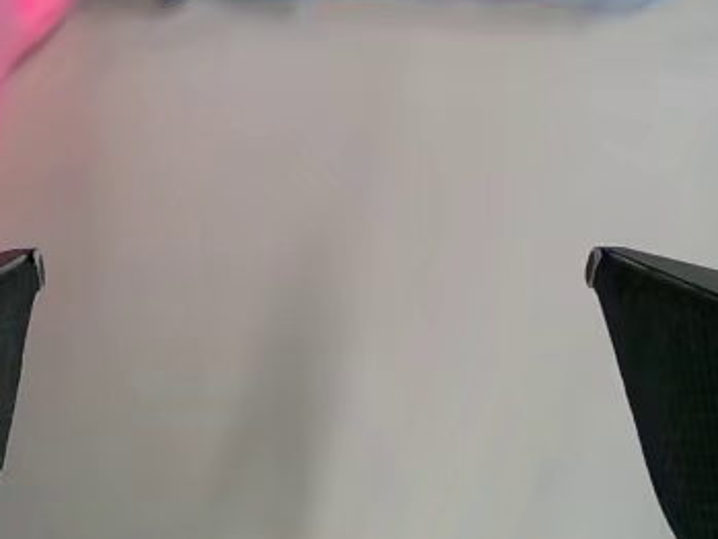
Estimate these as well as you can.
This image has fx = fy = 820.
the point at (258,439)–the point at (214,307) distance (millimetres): 32
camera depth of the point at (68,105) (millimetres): 194
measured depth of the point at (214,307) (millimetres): 193
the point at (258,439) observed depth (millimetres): 188
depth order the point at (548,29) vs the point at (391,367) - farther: point at (548,29)
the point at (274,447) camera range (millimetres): 189
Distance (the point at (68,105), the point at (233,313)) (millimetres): 66
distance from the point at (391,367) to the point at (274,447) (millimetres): 34
